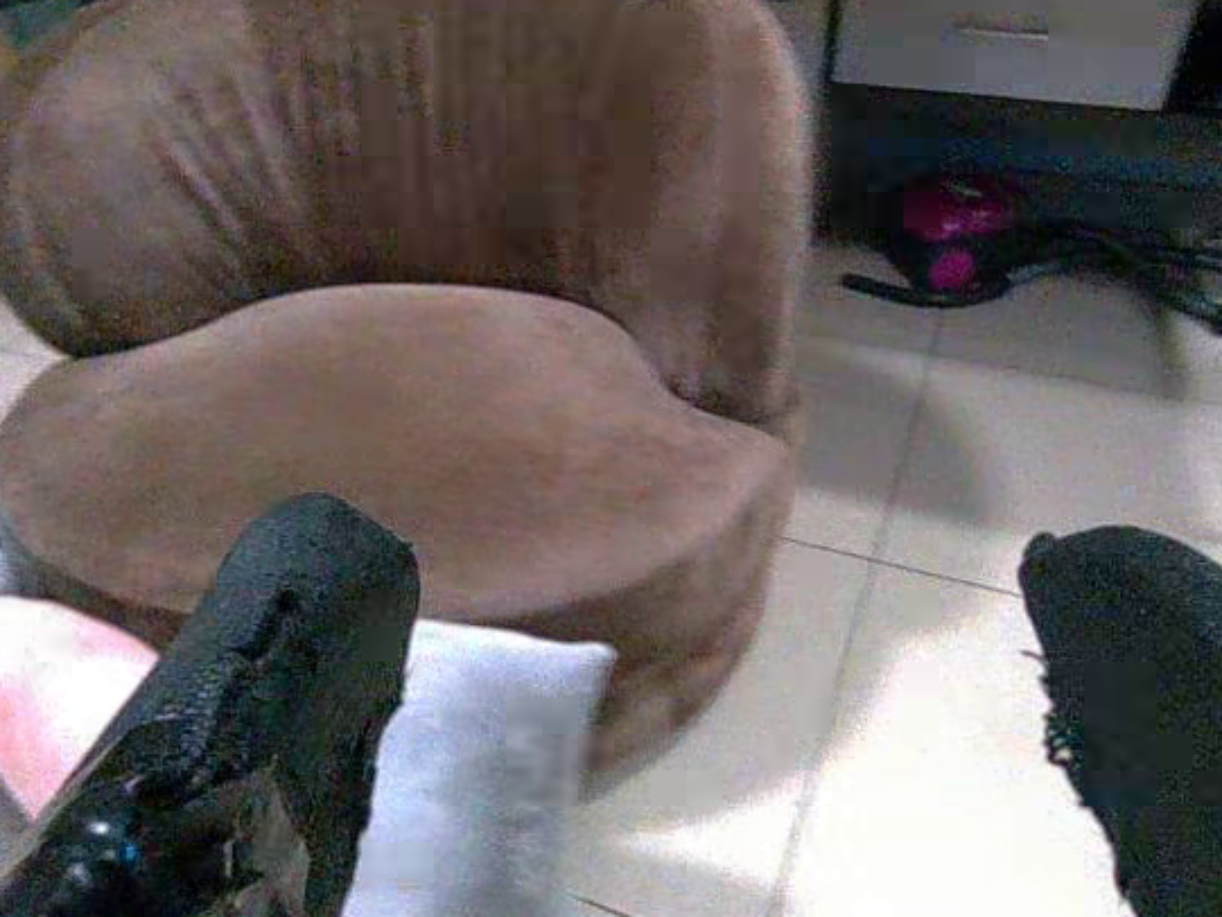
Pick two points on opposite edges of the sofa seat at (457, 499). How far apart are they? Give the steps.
Actual span ≈ 76.3 cm
Edges: (55, 366), (763, 601)
Span in pixels = √((763 - 55)² + (601 - 366)²) = 746 px
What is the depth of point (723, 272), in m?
0.748
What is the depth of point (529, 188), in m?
0.958
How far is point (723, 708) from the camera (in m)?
0.999
